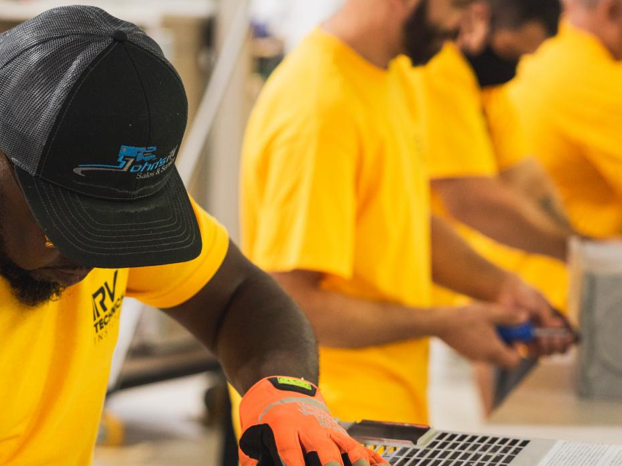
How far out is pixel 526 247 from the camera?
9.59 ft

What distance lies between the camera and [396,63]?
85.9 inches

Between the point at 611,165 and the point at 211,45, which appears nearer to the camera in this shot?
the point at 611,165

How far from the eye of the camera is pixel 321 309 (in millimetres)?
1936

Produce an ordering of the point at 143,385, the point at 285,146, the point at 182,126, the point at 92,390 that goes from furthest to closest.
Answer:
1. the point at 143,385
2. the point at 285,146
3. the point at 92,390
4. the point at 182,126

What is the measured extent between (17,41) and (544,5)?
182 cm

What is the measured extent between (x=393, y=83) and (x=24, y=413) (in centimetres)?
101

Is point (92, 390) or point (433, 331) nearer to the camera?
point (92, 390)

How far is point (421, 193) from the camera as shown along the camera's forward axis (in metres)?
2.13

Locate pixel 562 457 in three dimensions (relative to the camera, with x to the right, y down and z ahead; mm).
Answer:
(266, 237, 1266)

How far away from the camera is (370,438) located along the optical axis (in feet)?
4.35

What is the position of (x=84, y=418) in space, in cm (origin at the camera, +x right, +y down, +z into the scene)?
(-27, 22, 144)

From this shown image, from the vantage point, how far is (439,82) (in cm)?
259

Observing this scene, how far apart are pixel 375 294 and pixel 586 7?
165 cm

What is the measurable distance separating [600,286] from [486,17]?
848mm

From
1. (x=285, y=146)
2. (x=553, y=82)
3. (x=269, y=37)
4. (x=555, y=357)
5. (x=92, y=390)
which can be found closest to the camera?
(x=92, y=390)

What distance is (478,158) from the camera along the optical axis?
8.56 ft

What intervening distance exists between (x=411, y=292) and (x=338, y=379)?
0.20 metres

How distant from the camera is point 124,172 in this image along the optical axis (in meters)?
1.16

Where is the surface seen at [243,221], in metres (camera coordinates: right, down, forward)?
(-0.11, -0.02, 2.05)

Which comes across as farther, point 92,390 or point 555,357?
point 555,357

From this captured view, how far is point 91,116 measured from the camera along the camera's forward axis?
3.68ft

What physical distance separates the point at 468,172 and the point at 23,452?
4.92 feet
